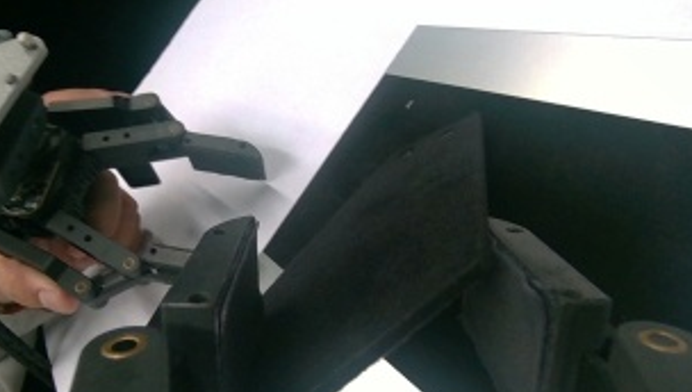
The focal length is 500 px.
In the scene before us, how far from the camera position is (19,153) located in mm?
205

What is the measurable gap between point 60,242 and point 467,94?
0.656ft

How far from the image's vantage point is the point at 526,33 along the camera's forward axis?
0.201 m

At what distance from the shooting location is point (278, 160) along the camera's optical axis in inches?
10.54

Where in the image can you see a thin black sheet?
[376,276]

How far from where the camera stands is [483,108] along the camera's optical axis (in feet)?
0.635

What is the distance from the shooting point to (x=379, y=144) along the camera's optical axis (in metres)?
0.220

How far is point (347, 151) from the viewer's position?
23.1cm

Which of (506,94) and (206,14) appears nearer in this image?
(506,94)

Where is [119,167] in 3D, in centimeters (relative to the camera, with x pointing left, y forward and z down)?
(11.8, 25.3, -1.5)

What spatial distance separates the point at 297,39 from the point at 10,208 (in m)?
0.192

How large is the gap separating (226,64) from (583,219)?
0.293 m

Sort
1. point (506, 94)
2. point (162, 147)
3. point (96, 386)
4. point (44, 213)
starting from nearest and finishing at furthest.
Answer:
point (96, 386) → point (506, 94) → point (44, 213) → point (162, 147)

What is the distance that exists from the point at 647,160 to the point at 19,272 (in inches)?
10.58

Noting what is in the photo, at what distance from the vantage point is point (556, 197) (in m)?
0.157

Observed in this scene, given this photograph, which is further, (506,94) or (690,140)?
(506,94)

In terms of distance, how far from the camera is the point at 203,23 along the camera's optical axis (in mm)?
444

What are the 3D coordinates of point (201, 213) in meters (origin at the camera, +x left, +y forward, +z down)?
(0.086, 0.290, 0.010)
